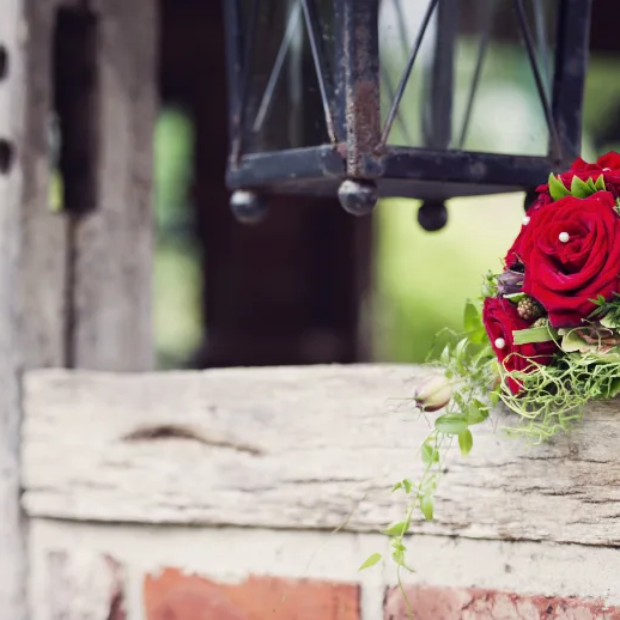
1. How far apart are the red rose at pixel 577,256 and the lantern base at pixel 391,174 in real space, point to point?
0.16 m
2. Is the red rose at pixel 577,256 or is the wooden plank at pixel 344,456 the farther one from the camera?
The wooden plank
3. Distance between the bouquet at pixel 567,317 and the wooden plank at pixel 344,456 please
0.23 m
4. how long the lantern base at pixel 391,174 is?
0.20 m
